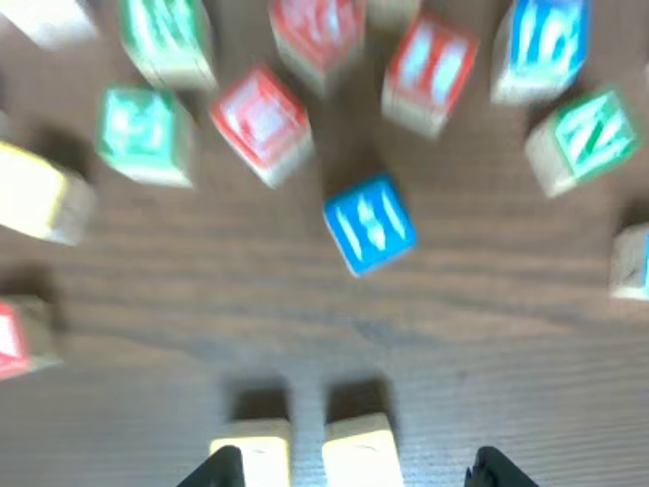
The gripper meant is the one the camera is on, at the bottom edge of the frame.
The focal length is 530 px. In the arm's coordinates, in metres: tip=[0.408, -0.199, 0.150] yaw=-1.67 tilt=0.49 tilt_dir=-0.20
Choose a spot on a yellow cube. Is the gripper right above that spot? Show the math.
Yellow cube: pixel (360, 453)
Spot straight below the gripper: (332, 374)
Offset right in the image: about 0.011 m
Offset up in the image: about -0.029 m
Image right, in the arm's axes = (cos(yaw), sin(yaw)) = (cos(-1.67), sin(-1.67)) = (-0.099, -0.995)
Image up, in the arm's axes = (-sin(yaw), cos(yaw)) = (0.995, -0.099)
Move = offset right * image right + offset up * image up = 0.011 * (-0.099, -0.995) + (-0.029) * (0.995, -0.099) = (-0.030, -0.008) m
New position = tip + move = (0.408, -0.199) + (-0.030, -0.008) = (0.378, -0.207) m
Distance to move = sqrt((-0.030)^2 + (-0.008)^2) = 0.031 m
Lined up (within 0.02 m)? 0.031 >= 0.02, so no
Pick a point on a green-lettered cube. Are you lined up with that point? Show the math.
Green-lettered cube: pixel (144, 118)
Spot straight below the gripper: (332, 374)
Offset right in the image: about -0.079 m
Offset up in the image: about 0.110 m
Image right, in the arm's axes = (cos(yaw), sin(yaw)) = (cos(-1.67), sin(-1.67)) = (-0.099, -0.995)
Image up, in the arm's axes = (-sin(yaw), cos(yaw)) = (0.995, -0.099)
Move = offset right * image right + offset up * image up = -0.079 * (-0.099, -0.995) + 0.110 * (0.995, -0.099) = (0.117, 0.068) m
New position = tip + move = (0.408, -0.199) + (0.117, 0.068) = (0.525, -0.131) m
Distance to move = sqrt(0.117^2 + 0.068^2) = 0.135 m
Lined up (within 0.02 m)? 0.135 >= 0.02, so no
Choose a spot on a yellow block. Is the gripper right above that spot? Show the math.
Yellow block: pixel (15, 186)
Spot straight below the gripper: (332, 374)
Offset right in the image: about -0.133 m
Offset up in the image: about 0.080 m
Image right, in the arm's axes = (cos(yaw), sin(yaw)) = (cos(-1.67), sin(-1.67)) = (-0.099, -0.995)
Image up, in the arm's axes = (-sin(yaw), cos(yaw)) = (0.995, -0.099)
Move = offset right * image right + offset up * image up = -0.133 * (-0.099, -0.995) + 0.080 * (0.995, -0.099) = (0.093, 0.124) m
New position = tip + move = (0.408, -0.199) + (0.093, 0.124) = (0.501, -0.075) m
Distance to move = sqrt(0.093^2 + 0.124^2) = 0.155 m
Lined up (within 0.02 m)? 0.155 >= 0.02, so no
